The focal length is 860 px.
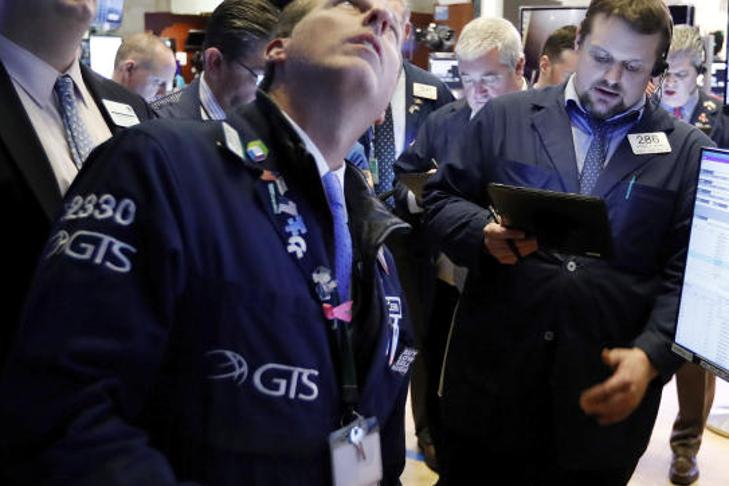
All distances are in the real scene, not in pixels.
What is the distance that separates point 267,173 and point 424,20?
13.3 meters

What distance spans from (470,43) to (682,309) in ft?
8.92

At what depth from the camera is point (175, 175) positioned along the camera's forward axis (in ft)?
3.65

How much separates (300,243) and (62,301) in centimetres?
32

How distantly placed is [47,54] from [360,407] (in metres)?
0.93

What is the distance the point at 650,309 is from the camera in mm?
2048

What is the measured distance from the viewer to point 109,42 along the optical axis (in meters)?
9.39

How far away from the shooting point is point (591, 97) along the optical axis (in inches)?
82.2

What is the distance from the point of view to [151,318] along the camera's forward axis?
1.05 metres

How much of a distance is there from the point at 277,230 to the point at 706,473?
2965 mm

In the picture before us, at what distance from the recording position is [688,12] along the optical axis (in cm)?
545

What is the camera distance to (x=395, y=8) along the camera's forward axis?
1477mm

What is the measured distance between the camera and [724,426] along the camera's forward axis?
3987 millimetres

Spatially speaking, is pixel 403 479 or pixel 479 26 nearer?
pixel 403 479

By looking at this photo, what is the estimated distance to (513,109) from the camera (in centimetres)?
223

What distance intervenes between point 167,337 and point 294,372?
0.17 meters

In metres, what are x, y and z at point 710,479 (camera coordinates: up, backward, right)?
(-0.97, -3.46, 1.41)

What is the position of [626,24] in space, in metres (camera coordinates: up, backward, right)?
(0.52, -2.03, 0.62)

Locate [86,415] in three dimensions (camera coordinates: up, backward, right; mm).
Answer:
(-189, -955, -304)

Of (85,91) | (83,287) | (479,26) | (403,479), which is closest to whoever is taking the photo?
(83,287)

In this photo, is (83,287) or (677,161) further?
(677,161)

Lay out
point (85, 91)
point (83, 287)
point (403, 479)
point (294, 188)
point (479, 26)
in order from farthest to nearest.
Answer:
point (479, 26) → point (403, 479) → point (85, 91) → point (294, 188) → point (83, 287)

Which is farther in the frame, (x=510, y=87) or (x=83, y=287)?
(x=510, y=87)
